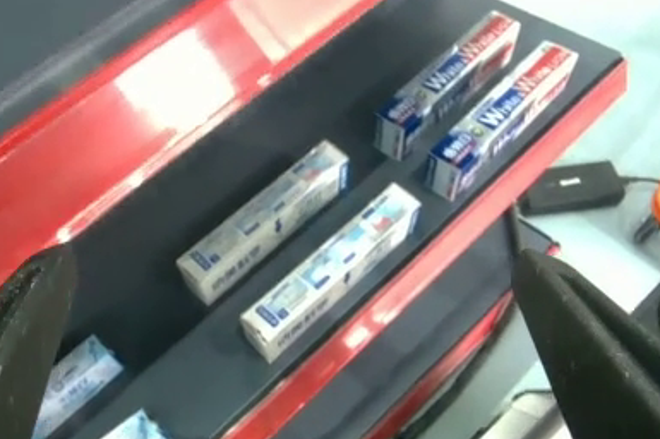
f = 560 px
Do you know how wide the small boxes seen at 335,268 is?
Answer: 52 millimetres
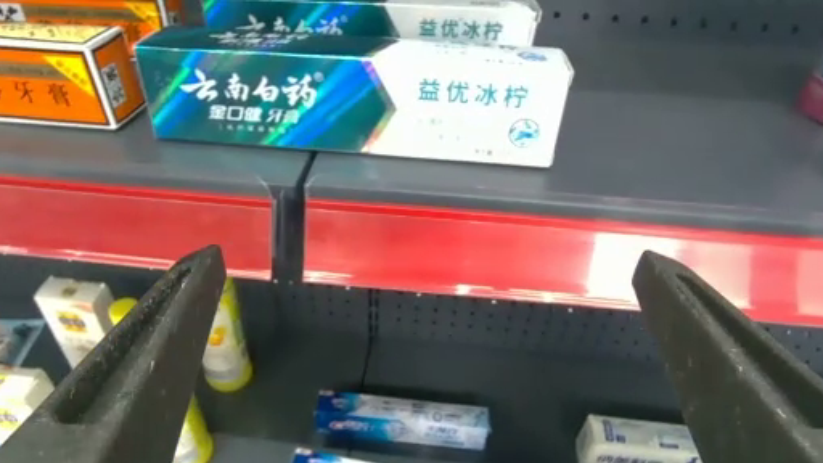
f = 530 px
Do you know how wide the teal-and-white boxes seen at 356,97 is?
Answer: 58 millimetres
